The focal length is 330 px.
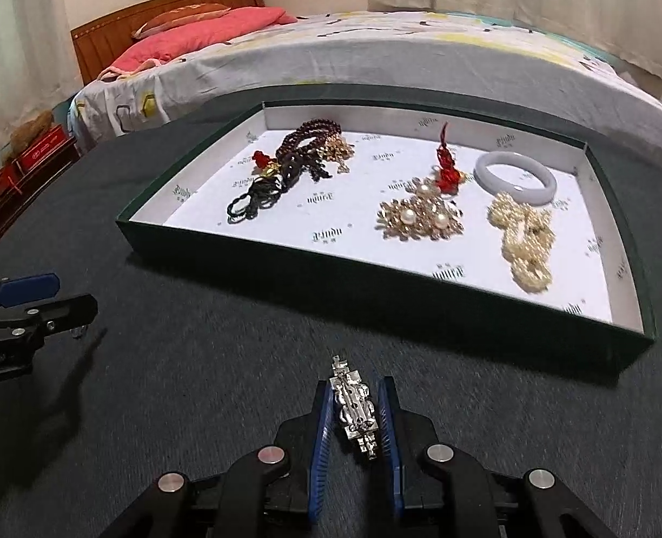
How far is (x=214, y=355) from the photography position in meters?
0.158

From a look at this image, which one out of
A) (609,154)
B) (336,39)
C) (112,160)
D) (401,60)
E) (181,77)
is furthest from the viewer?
(181,77)

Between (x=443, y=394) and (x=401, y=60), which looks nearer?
(x=443, y=394)

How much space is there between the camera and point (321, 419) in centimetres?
9.3

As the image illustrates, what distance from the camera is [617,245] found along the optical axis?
0.485 ft

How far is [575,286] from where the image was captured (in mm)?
155

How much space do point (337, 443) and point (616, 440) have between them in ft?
0.432

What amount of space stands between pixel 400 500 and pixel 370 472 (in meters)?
0.057

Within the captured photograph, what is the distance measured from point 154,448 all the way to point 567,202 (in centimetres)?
31.6

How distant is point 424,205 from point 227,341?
13.6 cm

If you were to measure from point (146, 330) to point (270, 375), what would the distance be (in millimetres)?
89

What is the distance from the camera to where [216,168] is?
0.292m

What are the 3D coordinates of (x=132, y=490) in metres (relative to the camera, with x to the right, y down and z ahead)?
(-0.097, 0.099, 0.109)

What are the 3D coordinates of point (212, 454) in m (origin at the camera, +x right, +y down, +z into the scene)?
(-0.054, 0.079, 0.122)

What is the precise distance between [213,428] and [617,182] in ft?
1.362

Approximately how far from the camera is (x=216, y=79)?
2.129 feet

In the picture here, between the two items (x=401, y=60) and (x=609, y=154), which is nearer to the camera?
(x=609, y=154)

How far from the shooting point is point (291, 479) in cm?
6.8

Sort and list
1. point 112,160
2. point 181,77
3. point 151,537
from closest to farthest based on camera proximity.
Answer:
point 151,537
point 112,160
point 181,77

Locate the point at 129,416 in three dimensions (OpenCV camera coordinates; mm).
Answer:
(-107, 72, 137)

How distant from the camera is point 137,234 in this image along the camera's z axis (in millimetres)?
201

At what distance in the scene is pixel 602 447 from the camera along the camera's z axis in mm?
94
